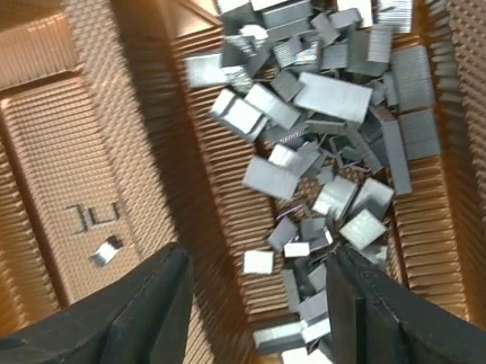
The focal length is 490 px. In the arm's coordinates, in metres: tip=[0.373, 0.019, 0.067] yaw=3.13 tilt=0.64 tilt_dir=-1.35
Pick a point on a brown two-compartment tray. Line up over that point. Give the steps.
Brown two-compartment tray: pixel (17, 142)
Spot straight below the gripper: (282, 205)
Gap right in the image ≈ -0.118 m
Gap up in the image ≈ 0.023 m
Image right, in the arm's axes = (cos(yaw), sin(yaw)) = (cos(3.13), sin(3.13)) = (-1.000, 0.012)
Image up, in the arm's axes = (-sin(yaw), cos(yaw)) = (-0.012, -1.000)
Move = gap right × image right + gap up × image up = -0.118 × (-1.000, 0.012) + 0.023 × (-0.012, -1.000) = (0.118, -0.024) m
New position = tip + move = (0.373, 0.019) + (0.118, -0.024) = (0.491, -0.005) m
Distance to move = √(0.118² + (-0.024)²) = 0.120 m
Lined up already (within 0.02 m)? 0.120 ≥ 0.02, so no
